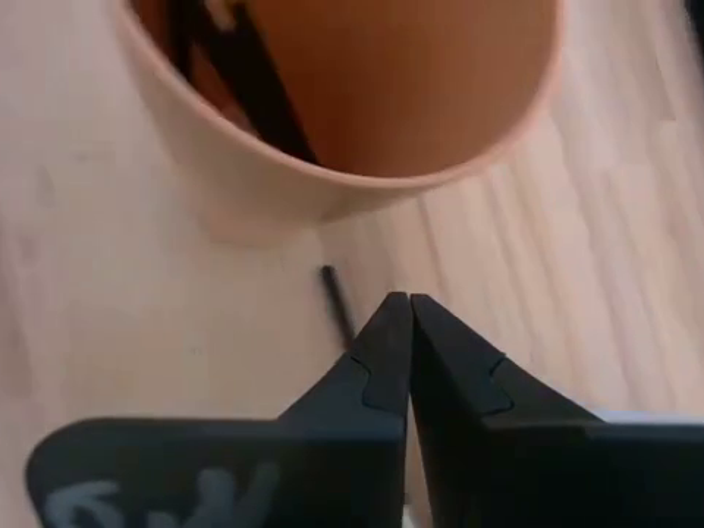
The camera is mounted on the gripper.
[request] Tell which is farther away: the spot at pixel [307, 185] or the spot at pixel [56, 184].
[reply] The spot at pixel [56, 184].
[request] What depth would a depth sensor at the camera report for the spot at pixel [360, 200] in inches? No need to be exact.
[reply] About 3 inches.
[request] How much is the distance from the spot at pixel [307, 185] to the spot at pixel [56, 184] in inches? No need to be exact.
[reply] About 6 inches.
[request] When you look at this photo, can you tell me which of the two, the spot at pixel [314, 392] or the spot at pixel [181, 233], is positioned farther away from the camera that took it?
[reply] The spot at pixel [181, 233].
